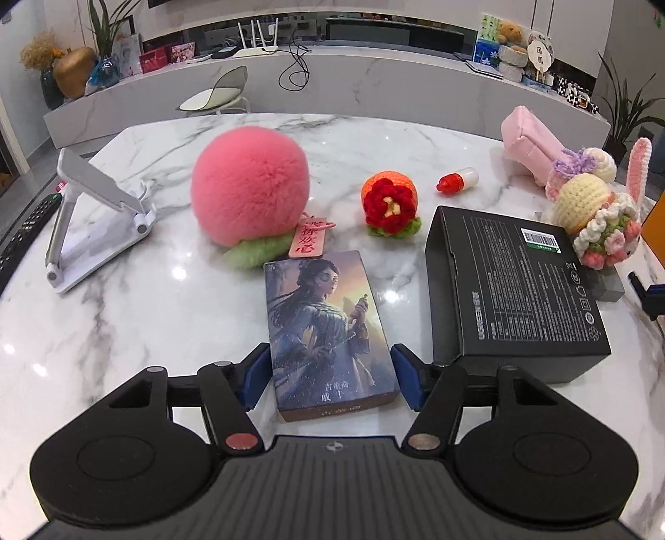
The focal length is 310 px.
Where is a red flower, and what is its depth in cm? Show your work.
Location: (389, 205)
Endpoints: (366, 196), (414, 218)
Size in the image = √((414 - 366)² + (218 - 196)²) = 53 px
True size ≈ 3.6 cm
Distance = focal length × true size / size in the image = 310 × 3.6 / 53 = 21.1 cm
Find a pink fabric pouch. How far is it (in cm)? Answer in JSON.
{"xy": [530, 143], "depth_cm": 24.0}
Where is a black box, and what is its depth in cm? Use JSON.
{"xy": [511, 297], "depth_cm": 14.7}
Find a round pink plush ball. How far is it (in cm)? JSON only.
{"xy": [250, 179], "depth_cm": 16.8}
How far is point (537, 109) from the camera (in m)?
1.038
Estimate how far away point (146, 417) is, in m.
0.060
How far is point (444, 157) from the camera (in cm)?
31.9
